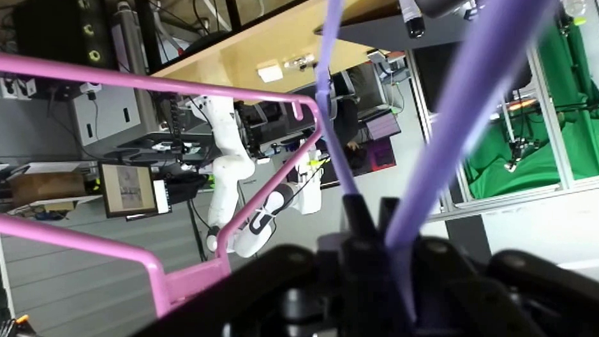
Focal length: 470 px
Prompt: What is the distance between point <41, 126> and point <587, 68>, measured point to point, in m? Return JSON.
Response: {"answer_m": 3.62}

Prompt: If you measured from the camera, would point <240, 336> or point <41, 126> be closer? Return JSON.
Response: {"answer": "point <240, 336>"}

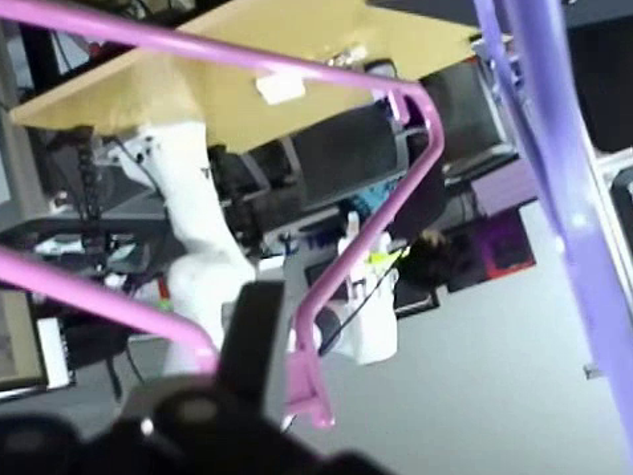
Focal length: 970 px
Prompt: What is the distance between point <67, 198> and point <532, 341>, measured point to point, in m? Return JSON.
Response: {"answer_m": 2.37}

Prompt: If you measured from the camera, would point <534, 285> or point <212, 208> be closer? Return JSON.
Response: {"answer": "point <212, 208>"}

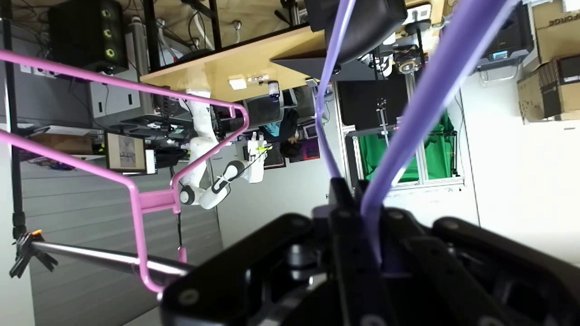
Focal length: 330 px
Prompt: What is the distance between point <505, 133> and point <553, 194>, measured point to point, in m? Return JSON.
Response: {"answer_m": 0.75}

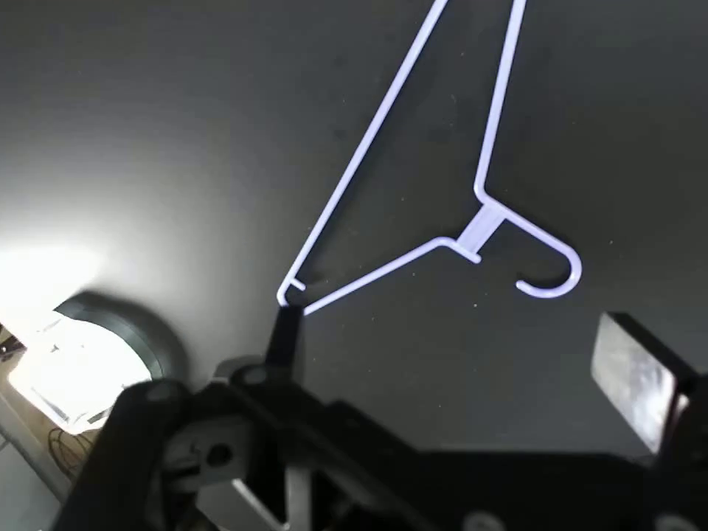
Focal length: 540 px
Prompt: What is the distance between the black table at <193, 111> and point <28, 242>, measured point to point, in m? Return JSON.
Response: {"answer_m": 0.32}

